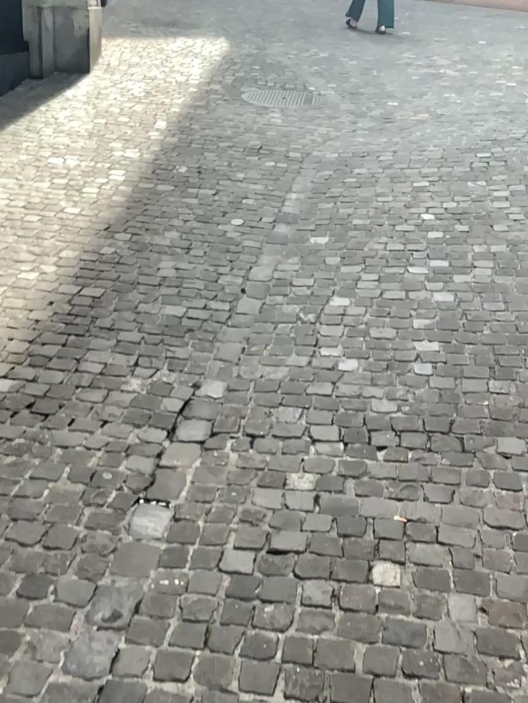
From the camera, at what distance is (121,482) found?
2.74m

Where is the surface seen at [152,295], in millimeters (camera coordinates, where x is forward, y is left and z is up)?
(4042, 481, 240)

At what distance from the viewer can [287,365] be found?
3475mm

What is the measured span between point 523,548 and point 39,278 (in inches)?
100

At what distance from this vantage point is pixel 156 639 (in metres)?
2.13

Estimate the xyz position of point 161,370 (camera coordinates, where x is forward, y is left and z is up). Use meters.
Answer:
(3.42, 0.38, -0.07)

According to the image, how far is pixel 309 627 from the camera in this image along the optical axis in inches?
86.1

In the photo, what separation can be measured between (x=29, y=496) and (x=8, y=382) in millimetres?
721

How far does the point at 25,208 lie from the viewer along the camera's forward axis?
16.5ft

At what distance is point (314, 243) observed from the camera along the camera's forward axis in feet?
15.2

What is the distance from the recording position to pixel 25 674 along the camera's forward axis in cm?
202

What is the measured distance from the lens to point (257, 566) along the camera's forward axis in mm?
2404

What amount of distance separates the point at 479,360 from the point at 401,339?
0.33m

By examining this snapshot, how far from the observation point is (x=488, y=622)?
2.20 m

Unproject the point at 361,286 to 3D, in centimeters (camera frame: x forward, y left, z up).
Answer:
(415, -43, 28)
